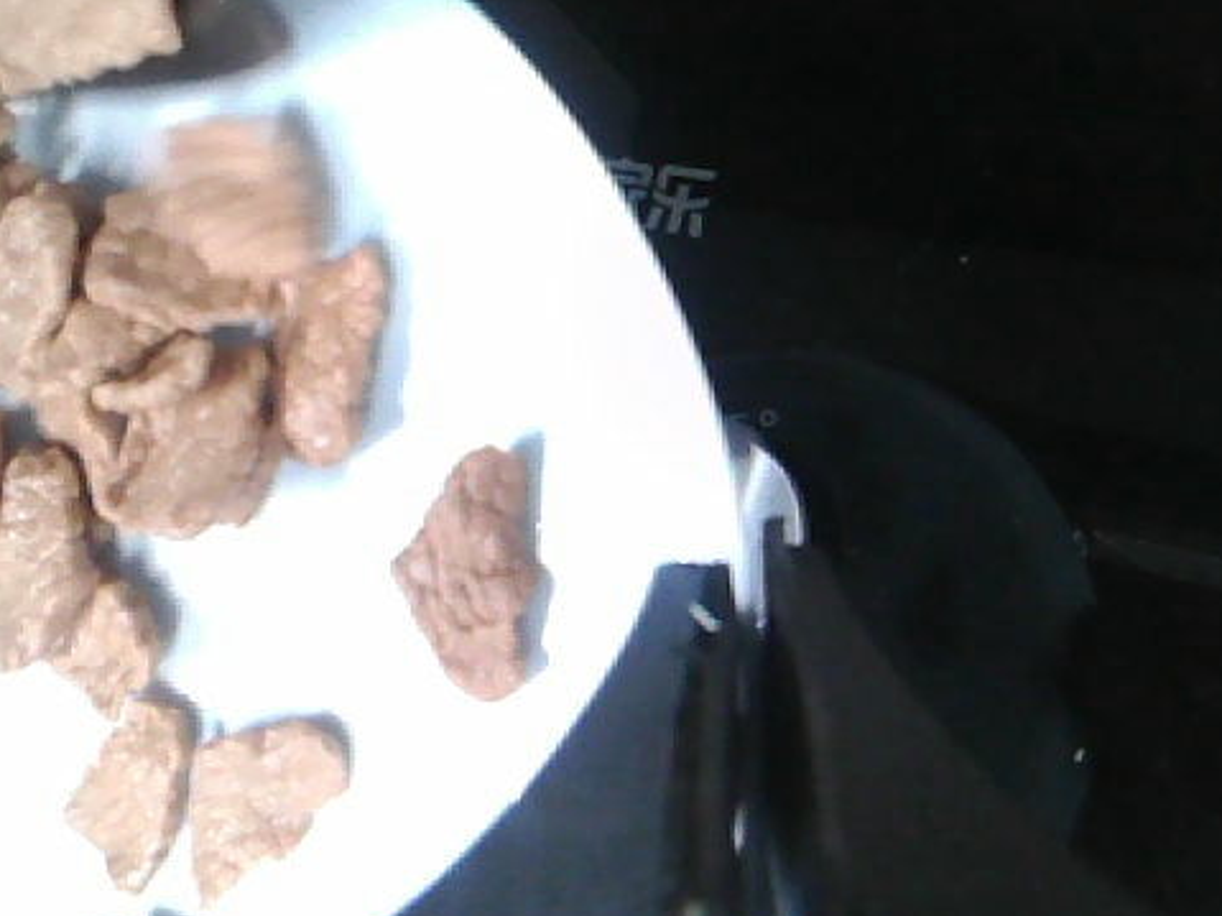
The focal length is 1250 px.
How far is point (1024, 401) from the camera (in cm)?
22.6
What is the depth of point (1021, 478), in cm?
22.3
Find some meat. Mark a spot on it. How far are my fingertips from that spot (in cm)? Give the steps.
Where the fingertips would meet: at (753, 654), depth ≈ 11.7 cm
Meat: at (470, 570), depth ≈ 13.1 cm
Ahead = object depth − fingertip depth = 13.1 − 11.7 = 1.4 cm
Right of the fingertips ≈ -2.9 cm
Down from the fingertips ≈ -0.5 cm
Total distance = √(ahead² + right² + down²) = √(1.4² + (-2.9)² + (-0.5)²) = 3.3 cm
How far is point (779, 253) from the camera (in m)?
0.251
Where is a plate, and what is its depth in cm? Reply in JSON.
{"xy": [534, 338], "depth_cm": 12.9}
